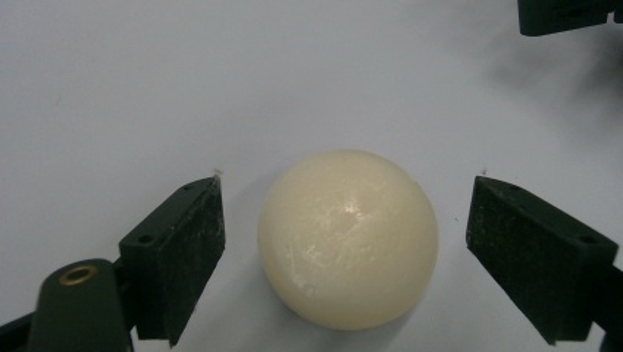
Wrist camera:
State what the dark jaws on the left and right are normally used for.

They are normally used to grip and hold objects by closing on them from both sides.

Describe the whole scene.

A smooth, cream-coloured round object sits on a plain pale surface between two black gripper jaws. Part of another dark object is visible in the top right corner, with a soft shadow near it.

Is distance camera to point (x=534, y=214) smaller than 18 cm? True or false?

True

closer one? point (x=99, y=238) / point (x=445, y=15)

Point (x=99, y=238)

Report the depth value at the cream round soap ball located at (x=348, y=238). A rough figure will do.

11 cm

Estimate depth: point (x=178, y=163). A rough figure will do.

16 cm

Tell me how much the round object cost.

I can't tell what it cost, because the photo shows no price.

